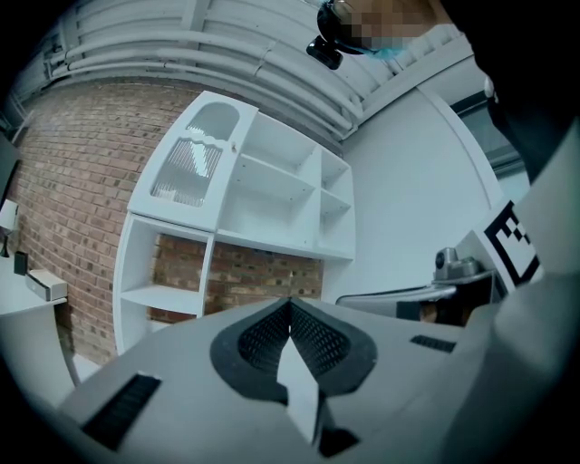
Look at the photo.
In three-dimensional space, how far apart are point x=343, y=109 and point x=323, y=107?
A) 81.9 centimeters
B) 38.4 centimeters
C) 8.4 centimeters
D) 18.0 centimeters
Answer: B)
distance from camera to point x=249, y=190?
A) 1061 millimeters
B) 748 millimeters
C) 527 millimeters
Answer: B)
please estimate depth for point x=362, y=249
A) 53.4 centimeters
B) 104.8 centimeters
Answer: B)
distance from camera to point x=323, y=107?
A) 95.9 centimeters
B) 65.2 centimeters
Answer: A)
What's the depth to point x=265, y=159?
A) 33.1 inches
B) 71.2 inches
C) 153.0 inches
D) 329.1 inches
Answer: A)
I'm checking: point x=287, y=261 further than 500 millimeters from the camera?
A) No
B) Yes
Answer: B)
